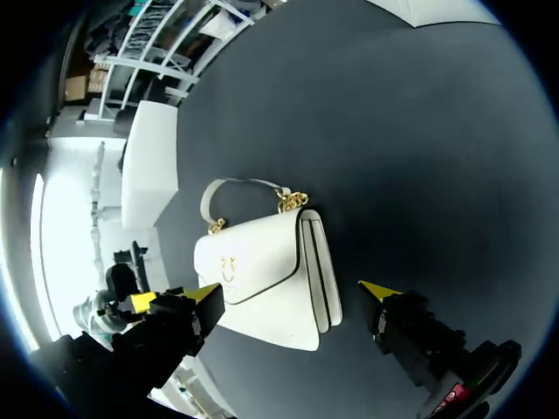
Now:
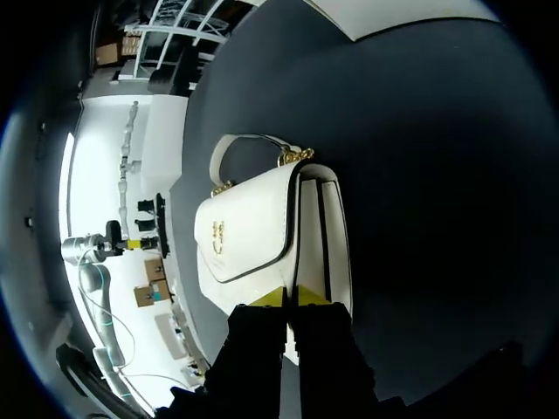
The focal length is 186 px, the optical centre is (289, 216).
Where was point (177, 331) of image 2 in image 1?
[182, 389]
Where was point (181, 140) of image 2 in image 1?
[174, 151]
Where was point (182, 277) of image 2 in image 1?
hidden
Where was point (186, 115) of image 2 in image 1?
[177, 125]
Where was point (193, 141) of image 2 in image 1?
[200, 140]
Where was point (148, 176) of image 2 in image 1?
[137, 192]
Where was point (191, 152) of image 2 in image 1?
[197, 152]
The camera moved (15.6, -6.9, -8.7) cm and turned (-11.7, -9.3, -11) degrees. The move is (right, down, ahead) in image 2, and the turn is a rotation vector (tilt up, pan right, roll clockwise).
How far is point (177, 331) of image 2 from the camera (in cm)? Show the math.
Same point in image 1: (182, 389)
Lens distortion: too large to triangulate
Depth by eye ≈ 214.0 cm
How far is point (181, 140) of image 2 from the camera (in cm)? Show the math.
Same point in image 1: (174, 151)
Lens distortion: too large to triangulate
Depth by eye ≈ 50.8 cm
